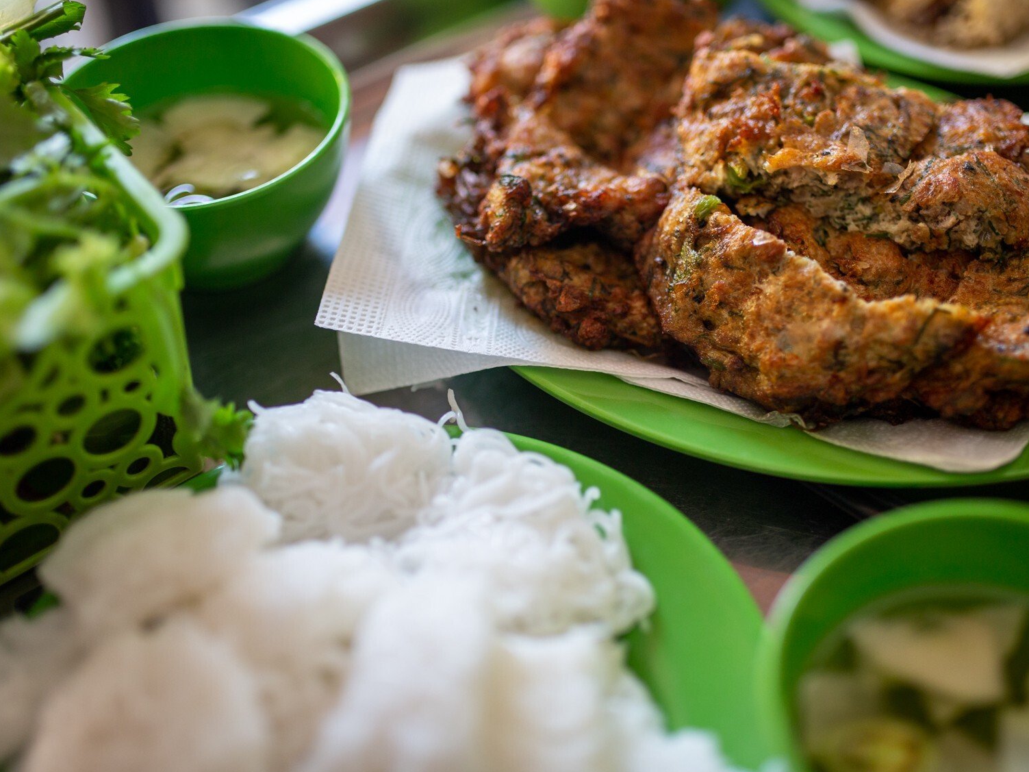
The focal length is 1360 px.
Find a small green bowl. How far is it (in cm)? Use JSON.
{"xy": [248, 70], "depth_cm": 45.6}
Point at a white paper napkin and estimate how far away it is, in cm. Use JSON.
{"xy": [478, 317], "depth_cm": 41.2}
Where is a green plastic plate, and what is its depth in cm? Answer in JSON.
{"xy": [880, 471], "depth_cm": 36.5}
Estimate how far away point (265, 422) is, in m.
0.358
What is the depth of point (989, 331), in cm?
36.6
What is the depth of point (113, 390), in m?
0.330
